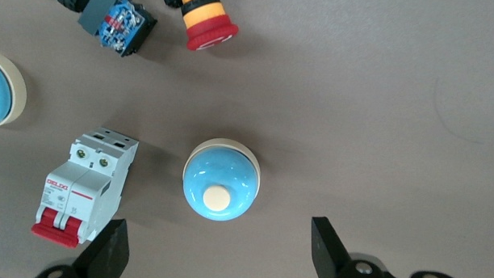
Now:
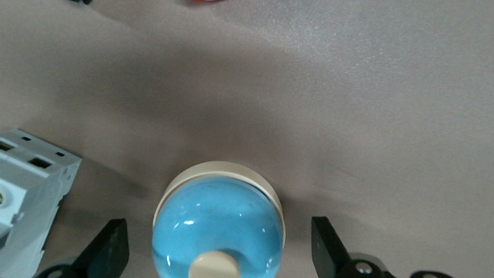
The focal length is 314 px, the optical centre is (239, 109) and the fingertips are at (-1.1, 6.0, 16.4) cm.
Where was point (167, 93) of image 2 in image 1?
[185, 100]
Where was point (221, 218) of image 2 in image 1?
[219, 169]
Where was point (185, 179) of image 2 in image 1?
[199, 149]
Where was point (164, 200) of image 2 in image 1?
[188, 162]
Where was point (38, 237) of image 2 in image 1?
[119, 188]
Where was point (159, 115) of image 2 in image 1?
[181, 113]
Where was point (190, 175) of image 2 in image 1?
[202, 147]
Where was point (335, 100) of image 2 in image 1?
[286, 98]
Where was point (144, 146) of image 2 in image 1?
[174, 132]
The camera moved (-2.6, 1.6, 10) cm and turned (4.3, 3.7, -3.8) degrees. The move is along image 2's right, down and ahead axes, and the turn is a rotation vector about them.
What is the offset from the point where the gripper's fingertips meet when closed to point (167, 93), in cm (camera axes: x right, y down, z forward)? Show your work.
In image 1: (185, 100)
Lens distortion: small
Corrected for the turn = (185, 100) rotated by (-4.3, -3.7, 3.8) degrees = (164, 119)
Disparity in y = 119 - 93 = 26 px
Pixels from centre = 119 - 109 = 10 px
Depth = (focal length × move down - pixels from centre × move ahead) / disparity = (314 × 1.6 - 10 × 10) / 26 = (502.4 - 100) / 26 = 402.4 / 26 = 15.5 cm
Right of the camera = (x - centre x) × depth / focal length = (167 - 239) × 15.5 / 314 = -3.6 cm
Down from the camera = (y - centre y) × depth / focal length = (93 - 109) × 15.5 / 314 = -0.8 cm
Offset = (right, down, depth) - fingertips = (-3.6, -0.8, 15.5) - (-1.1, 6.0, 16.4) = (-2.5, -6.8, -0.9) cm
Between the fingers? no
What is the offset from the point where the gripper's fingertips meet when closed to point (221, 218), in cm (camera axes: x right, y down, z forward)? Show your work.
In image 1: (219, 169)
Lens distortion: small
Corrected for the turn = (219, 169) rotated by (-4.3, -3.7, 3.8) degrees = (193, 192)
Disparity in x = 193 - 221 = -28 px
Pixels from centre = 193 - 239 = -46 px
Depth = (focal length × move right - pixels from centre × move ahead) / disparity = (314 × (-2.6) - (-46) × 10) / (-28) = (-816.4 - (-460)) / (-28) = -356.4 / (-28) = 12.7 cm
Right of the camera = (x - centre x) × depth / focal length = (221 - 239) × 12.7 / 314 = -0.7 cm
Down from the camera = (y - centre y) × depth / focal length = (218 - 109) × 12.7 / 314 = 4.4 cm
Offset = (right, down, depth) - fingertips = (-0.7, 4.4, 12.7) - (-1.1, 6.0, 16.4) = (0.4, -1.6, -3.7) cm
Between the fingers? no
